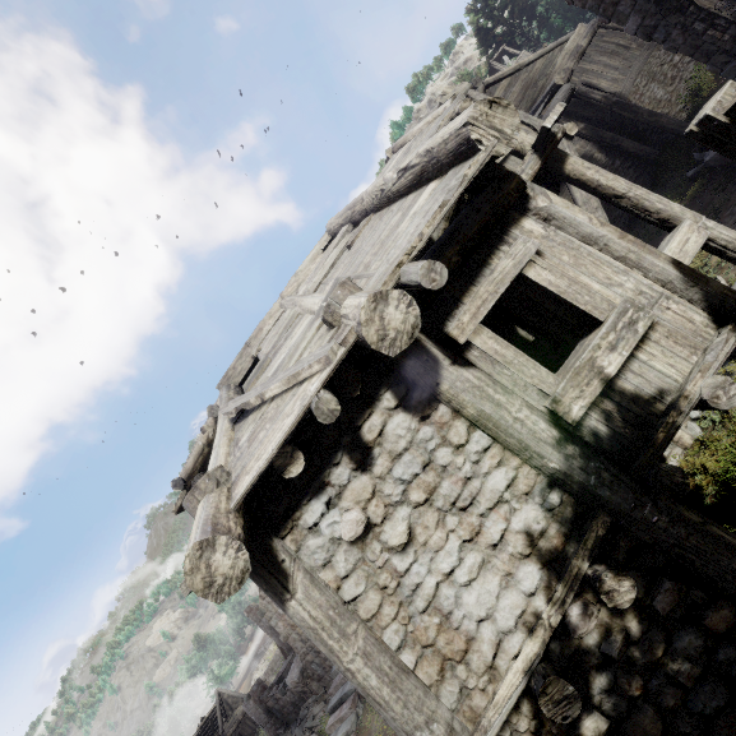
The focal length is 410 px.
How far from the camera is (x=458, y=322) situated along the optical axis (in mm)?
4319

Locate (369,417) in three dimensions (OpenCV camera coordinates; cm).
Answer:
(1, 50, 424)

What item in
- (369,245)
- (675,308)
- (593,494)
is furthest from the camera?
(369,245)

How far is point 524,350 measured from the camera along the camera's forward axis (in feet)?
27.6

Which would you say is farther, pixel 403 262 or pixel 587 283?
pixel 587 283

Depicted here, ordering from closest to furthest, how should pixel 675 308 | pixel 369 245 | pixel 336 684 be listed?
pixel 675 308, pixel 369 245, pixel 336 684

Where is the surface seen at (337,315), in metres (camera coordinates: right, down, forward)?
(-0.33, -0.57, 4.31)

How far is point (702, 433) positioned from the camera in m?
8.14

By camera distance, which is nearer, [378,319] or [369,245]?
[378,319]

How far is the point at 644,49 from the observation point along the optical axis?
17191mm

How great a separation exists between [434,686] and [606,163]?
19.9m

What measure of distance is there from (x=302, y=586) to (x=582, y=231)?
4.55 metres

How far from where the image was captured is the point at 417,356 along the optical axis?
13.4 feet

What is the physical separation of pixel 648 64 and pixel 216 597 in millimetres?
23946

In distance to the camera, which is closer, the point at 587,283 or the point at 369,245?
the point at 587,283

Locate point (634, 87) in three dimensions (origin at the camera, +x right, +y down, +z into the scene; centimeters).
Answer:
(1114, -1181, 1721)

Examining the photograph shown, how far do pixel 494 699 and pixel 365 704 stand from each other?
64.4 ft

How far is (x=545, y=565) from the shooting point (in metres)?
3.82

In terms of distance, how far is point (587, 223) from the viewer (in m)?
4.30

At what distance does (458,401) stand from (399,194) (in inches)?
129

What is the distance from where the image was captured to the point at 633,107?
15.0m

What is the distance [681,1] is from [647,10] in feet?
2.50

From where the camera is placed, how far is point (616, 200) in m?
7.02
